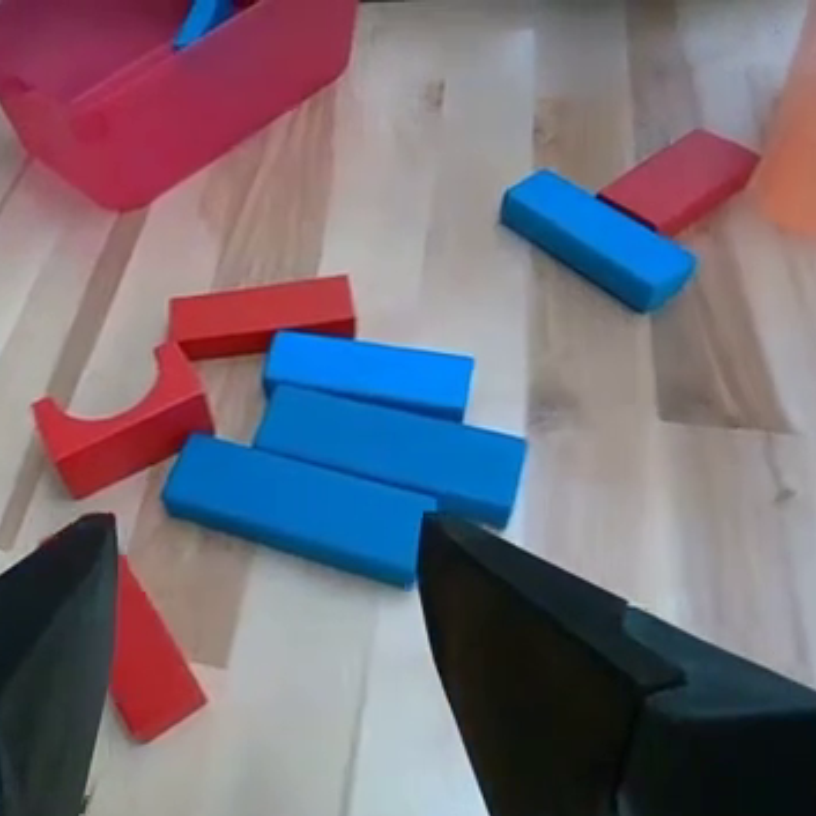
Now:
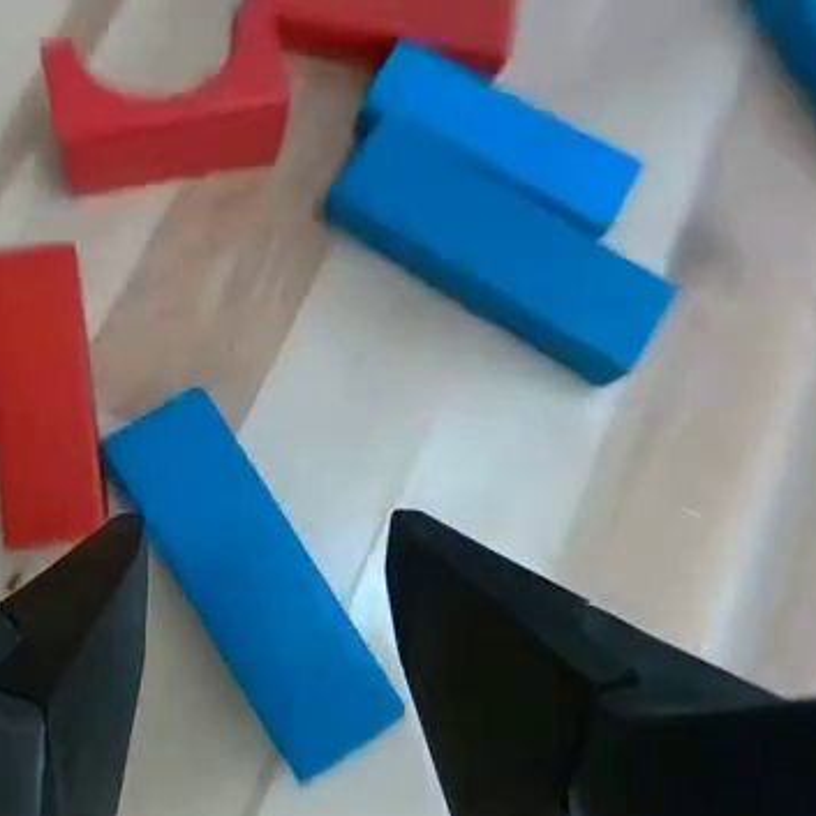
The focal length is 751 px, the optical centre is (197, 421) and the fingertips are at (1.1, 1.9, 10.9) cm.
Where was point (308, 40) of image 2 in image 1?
[216, 348]
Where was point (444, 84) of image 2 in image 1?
[316, 349]
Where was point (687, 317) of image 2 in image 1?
[556, 454]
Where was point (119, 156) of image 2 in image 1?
[99, 462]
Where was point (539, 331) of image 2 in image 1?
[437, 499]
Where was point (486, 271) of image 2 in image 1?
[381, 467]
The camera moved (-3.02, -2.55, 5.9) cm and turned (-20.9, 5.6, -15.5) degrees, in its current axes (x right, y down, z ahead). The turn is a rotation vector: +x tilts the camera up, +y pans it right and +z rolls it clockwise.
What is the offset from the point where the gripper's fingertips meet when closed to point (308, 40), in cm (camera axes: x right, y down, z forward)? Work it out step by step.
Match in image 1: (216, 348)
Lens distortion: small
With the camera's turn undone = (216, 348) rotated by (20.9, -5.6, 15.5) degrees = (202, 49)
Disparity in x = 202 − 308 = -106 px
Pixels from centre = 202 − 197 = 5 px
Depth = (focal length × move right − pixels from centre × move ahead) ÷ disparity = (751 × (-3.02) − 5 × 5.9) ÷ (-106) = (-2268.02 − 29.5) ÷ (-106) = -2297.52 ÷ (-106) = 21.7 cm
Right of the camera = (x − centre x) × depth ÷ focal length = (308 − 197) × 21.7 ÷ 751 = 3.2 cm
Down from the camera = (y − centre y) × depth ÷ focal length = (40 − 421) × 21.7 ÷ 751 = -11.0 cm
Offset = (right, down, depth) − fingertips = (3.2, -11.0, 21.7) − (1.1, 1.9, 10.9) = (2.1, -12.9, 10.8) cm
Is that point where the fingertips would close? no
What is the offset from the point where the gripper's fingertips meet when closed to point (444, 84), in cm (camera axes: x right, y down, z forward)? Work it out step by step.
Match in image 1: (316, 349)
Lens distortion: small
With the camera's turn undone = (316, 349) rotated by (20.9, -5.6, 15.5) degrees = (305, 84)
Disparity in x = 305 − 444 = -139 px
Pixels from centre = 305 − 197 = 108 px
Depth = (focal length × move right − pixels from centre × move ahead) ÷ disparity = (751 × (-3.02) − 108 × 5.9) ÷ (-139) = (-2268.02 − 637.2) ÷ (-139) = -2905.22 ÷ (-139) = 20.9 cm
Right of the camera = (x − centre x) × depth ÷ focal length = (444 − 197) × 20.9 ÷ 751 = 6.9 cm
Down from the camera = (y − centre y) × depth ÷ focal length = (84 − 421) × 20.9 ÷ 751 = -9.4 cm
Offset = (right, down, depth) − fingertips = (6.9, -9.4, 20.9) − (1.1, 1.9, 10.9) = (5.8, -11.3, 10.0) cm
Is that point where the fingertips would close? no
